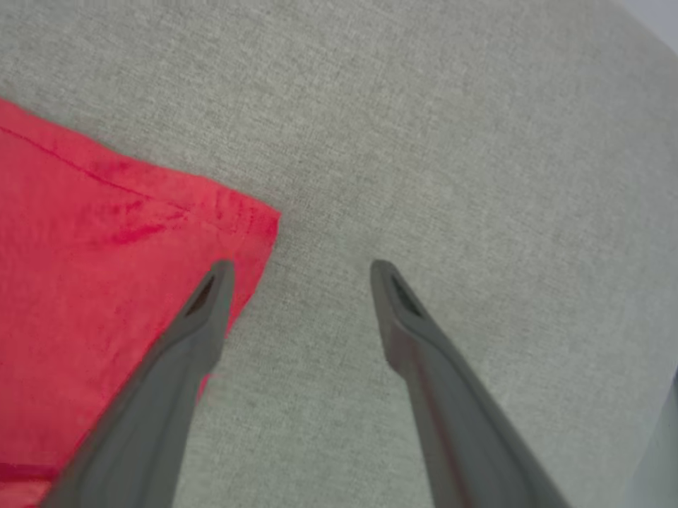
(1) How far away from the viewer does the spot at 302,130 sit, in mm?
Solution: 146 mm.
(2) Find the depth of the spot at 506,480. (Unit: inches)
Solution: Maybe 2.2 in.
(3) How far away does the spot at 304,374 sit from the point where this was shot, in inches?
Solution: Around 6.1 in.
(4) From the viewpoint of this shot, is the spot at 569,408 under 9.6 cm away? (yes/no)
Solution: no
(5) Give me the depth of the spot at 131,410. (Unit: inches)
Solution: Roughly 2.3 in from the viewpoint.
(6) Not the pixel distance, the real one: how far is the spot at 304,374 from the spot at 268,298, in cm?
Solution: Estimated: 3.9 cm.
